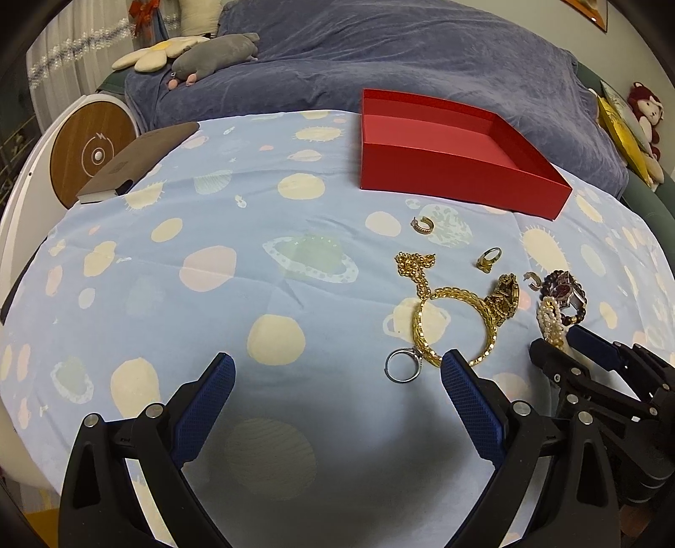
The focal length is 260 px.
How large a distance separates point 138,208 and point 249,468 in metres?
0.286

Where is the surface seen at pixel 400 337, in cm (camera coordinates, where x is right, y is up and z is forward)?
(3.7, -3.3, 15.1)

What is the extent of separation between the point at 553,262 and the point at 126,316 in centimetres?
37.9

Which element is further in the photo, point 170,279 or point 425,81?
point 425,81

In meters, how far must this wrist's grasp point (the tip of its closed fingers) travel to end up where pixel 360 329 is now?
0.028

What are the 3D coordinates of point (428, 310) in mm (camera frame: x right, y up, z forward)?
(58, -18, 163)

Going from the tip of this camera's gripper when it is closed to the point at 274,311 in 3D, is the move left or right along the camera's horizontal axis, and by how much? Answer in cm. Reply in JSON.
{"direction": "left", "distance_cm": 4.0}

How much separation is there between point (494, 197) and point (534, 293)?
107 millimetres

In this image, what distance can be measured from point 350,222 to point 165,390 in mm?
183

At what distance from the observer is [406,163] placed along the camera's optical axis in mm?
207

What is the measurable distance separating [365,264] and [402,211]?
0.236ft

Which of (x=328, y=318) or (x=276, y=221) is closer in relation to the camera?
(x=328, y=318)

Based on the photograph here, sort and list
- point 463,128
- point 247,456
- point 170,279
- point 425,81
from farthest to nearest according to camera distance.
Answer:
point 425,81, point 463,128, point 170,279, point 247,456

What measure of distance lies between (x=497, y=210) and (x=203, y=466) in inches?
12.69

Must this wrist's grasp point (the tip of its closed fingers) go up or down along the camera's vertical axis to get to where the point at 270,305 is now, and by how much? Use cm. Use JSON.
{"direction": "up", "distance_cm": 2.1}

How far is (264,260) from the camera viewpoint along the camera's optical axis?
0.183 meters

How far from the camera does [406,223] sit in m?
0.211

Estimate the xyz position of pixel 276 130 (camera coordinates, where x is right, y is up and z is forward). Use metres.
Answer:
(-0.091, 0.221, 0.324)

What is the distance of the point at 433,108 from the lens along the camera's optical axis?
0.343 m

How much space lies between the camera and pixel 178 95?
677mm

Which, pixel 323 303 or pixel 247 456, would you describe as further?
pixel 323 303

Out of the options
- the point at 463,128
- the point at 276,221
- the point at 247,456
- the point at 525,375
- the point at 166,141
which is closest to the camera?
the point at 247,456

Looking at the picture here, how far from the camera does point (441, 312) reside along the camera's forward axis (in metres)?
0.162

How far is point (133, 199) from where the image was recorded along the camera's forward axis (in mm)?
234

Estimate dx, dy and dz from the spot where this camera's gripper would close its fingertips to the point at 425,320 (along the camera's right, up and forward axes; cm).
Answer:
(5.5, 1.1, 2.8)

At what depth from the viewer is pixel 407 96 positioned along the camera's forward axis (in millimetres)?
333

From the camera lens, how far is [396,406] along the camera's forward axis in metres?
0.127
